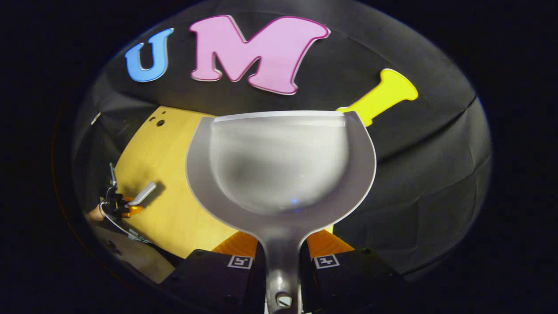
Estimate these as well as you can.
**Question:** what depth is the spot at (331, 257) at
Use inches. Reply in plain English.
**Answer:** In this image, the depth of the spot at (331, 257) is roughly 2.5 inches.

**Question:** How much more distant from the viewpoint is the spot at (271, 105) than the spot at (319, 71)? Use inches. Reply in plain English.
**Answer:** From the viewpoint, the spot at (271, 105) is farther than the spot at (319, 71) by approximately 7.2 inches.

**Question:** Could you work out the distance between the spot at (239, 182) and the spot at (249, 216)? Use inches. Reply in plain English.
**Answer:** In the real scene, the spot at (239, 182) and the spot at (249, 216) are separated by 1.9 inches, point to point.

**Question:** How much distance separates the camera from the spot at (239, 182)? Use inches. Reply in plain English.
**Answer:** Relative to the camera, the spot at (239, 182) sits at a depth of 6.4 inches.

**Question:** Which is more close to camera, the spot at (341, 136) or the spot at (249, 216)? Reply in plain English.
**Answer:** Between the spot at (249, 216) and the spot at (341, 136), the nearer to the camera turns out to be the spot at (249, 216).

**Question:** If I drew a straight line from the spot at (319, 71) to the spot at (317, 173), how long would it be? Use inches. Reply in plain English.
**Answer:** Taking depth into account, the spot at (319, 71) and the spot at (317, 173) are 11.3 inches apart.

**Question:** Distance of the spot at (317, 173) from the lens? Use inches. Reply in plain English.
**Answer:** Seen from the camera, the spot at (317, 173) lies at a depth of 6.5 inches.

